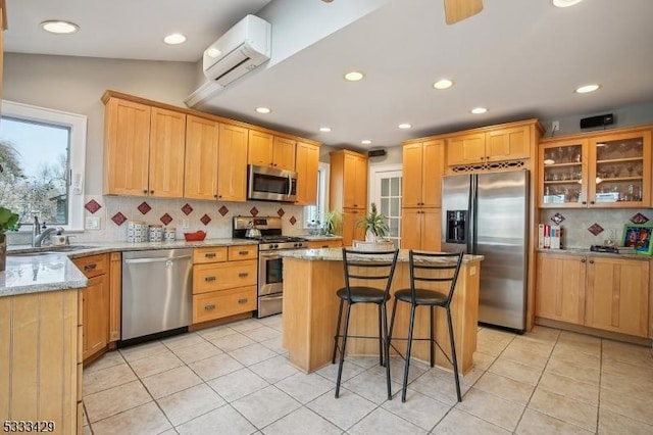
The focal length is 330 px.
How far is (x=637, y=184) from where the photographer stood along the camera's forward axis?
347 cm

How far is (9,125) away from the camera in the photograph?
9.29 feet

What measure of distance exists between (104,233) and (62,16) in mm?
1892

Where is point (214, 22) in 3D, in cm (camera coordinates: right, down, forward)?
(-94, -164, 275)

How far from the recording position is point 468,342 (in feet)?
8.54

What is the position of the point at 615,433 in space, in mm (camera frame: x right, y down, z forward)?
(1668, 1245, 1884)

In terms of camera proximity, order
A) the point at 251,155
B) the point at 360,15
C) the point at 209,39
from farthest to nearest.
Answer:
the point at 251,155 → the point at 209,39 → the point at 360,15

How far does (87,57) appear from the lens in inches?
125

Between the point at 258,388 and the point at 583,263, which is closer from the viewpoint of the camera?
the point at 258,388

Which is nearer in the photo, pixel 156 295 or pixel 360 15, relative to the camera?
pixel 360 15

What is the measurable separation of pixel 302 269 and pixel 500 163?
2.84 m

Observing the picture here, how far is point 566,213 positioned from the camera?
3971 mm

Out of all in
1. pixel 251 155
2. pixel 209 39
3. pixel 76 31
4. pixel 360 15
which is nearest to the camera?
pixel 360 15

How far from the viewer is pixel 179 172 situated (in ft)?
11.6

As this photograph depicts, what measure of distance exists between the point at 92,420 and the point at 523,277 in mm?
3931

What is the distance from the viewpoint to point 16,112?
2809 mm

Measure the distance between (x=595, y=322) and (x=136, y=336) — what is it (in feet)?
15.2

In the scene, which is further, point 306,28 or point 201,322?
point 201,322

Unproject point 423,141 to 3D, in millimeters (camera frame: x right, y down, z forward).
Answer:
(1353, -1055, 4535)

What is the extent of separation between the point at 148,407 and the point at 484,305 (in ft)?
11.3

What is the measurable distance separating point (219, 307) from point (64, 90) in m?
2.57

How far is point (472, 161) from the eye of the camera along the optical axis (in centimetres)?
410

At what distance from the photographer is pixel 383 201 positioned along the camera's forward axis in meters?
5.71
